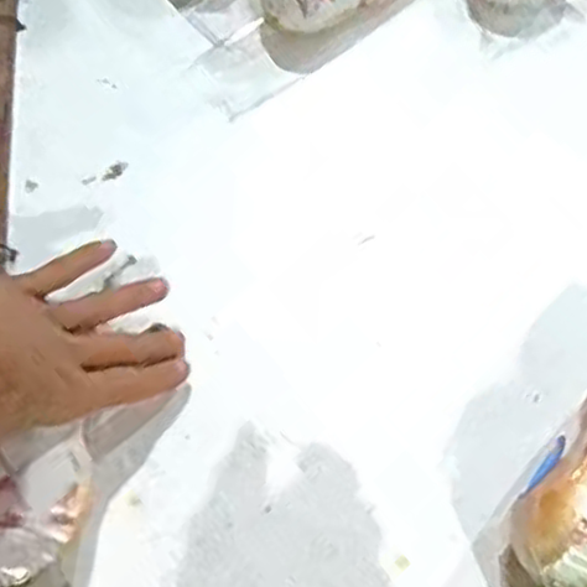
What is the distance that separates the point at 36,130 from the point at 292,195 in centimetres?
20.0

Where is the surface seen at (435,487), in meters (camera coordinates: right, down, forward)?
(0.080, 0.108, 0.483)

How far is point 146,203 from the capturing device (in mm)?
584

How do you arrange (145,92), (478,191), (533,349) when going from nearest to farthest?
(533,349) < (478,191) < (145,92)

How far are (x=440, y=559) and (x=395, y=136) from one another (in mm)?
284

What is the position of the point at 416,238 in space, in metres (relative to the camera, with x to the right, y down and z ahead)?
(0.081, -0.037, 0.553)

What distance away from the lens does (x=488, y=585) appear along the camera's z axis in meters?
0.457

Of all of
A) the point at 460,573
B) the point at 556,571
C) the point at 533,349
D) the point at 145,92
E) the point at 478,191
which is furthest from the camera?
the point at 145,92

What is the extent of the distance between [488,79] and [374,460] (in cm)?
29.7

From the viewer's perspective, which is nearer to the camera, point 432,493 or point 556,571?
point 556,571

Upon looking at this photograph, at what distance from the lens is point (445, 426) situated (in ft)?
1.636

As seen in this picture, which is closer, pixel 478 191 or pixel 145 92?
pixel 478 191

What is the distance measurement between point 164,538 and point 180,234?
0.194 meters

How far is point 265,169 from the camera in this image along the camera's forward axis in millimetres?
589

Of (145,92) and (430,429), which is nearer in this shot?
(430,429)

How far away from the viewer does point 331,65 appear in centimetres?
63.0

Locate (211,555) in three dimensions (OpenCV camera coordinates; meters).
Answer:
(-0.044, 0.141, 0.478)

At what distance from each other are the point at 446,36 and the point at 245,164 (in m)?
0.191

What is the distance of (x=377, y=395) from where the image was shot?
1.673 feet

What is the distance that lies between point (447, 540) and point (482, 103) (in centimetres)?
30.5

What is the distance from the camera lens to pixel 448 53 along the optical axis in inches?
24.66

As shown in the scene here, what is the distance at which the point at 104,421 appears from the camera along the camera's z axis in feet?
1.687

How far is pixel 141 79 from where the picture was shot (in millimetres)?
631
